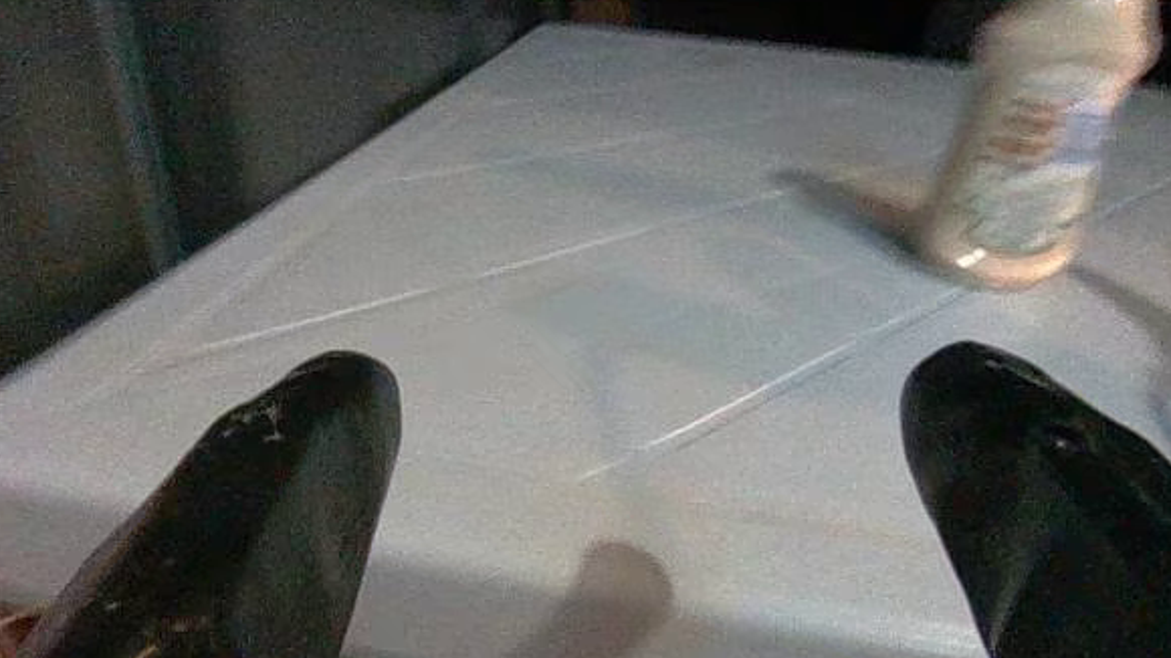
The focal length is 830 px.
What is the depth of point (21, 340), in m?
0.26
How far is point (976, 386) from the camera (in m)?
0.09
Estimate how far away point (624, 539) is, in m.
0.19
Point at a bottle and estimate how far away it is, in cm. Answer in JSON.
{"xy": [1030, 114], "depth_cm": 28.2}
